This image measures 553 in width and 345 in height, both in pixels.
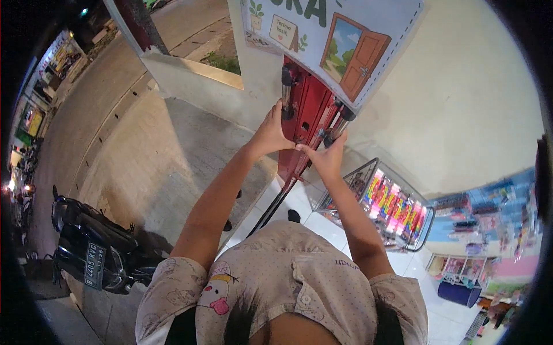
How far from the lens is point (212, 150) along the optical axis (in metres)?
1.621

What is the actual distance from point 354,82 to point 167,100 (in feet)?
8.102

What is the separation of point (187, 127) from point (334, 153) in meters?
1.763

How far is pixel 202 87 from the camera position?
1.284 m

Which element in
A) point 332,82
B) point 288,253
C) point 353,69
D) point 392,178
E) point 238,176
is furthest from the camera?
point 392,178

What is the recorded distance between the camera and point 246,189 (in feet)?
4.995

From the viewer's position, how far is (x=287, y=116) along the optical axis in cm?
43.5

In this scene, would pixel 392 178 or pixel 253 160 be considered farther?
pixel 392 178

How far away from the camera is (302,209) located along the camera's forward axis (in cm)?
134.2

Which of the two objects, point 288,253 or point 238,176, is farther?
point 238,176

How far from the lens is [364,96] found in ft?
0.603

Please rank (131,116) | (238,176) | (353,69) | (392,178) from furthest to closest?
(131,116) > (392,178) > (238,176) > (353,69)

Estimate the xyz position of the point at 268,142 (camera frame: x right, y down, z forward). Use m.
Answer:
(-0.021, -0.085, 0.417)

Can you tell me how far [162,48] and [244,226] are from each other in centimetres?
201.9

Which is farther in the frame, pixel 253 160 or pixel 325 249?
pixel 253 160

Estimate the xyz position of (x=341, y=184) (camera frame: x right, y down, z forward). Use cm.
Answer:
(15.6, 1.5, 41.3)

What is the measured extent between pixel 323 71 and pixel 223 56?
3029 millimetres

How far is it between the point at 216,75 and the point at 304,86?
1079 millimetres

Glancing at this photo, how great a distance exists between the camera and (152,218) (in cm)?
143.3

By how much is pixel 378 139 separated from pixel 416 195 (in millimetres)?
339

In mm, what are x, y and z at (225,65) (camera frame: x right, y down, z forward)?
(-828, -1780, 2289)

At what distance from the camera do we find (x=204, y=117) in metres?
1.686

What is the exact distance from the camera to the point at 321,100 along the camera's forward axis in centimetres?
28.7
